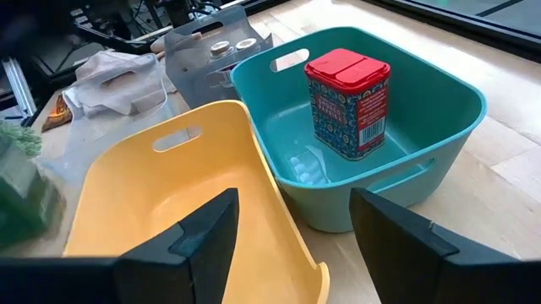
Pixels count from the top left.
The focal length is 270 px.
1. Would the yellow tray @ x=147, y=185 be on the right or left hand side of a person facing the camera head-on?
right
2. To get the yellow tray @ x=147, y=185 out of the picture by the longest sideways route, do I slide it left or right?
right
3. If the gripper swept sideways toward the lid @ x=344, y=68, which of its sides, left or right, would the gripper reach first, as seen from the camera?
left
